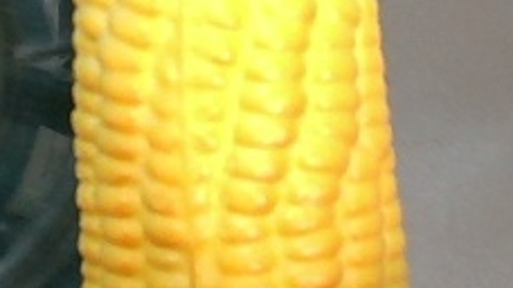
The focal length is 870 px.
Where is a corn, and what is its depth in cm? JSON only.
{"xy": [241, 239], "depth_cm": 10.8}
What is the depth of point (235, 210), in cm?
10.7
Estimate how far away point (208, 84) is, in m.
0.106
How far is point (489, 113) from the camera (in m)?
0.368
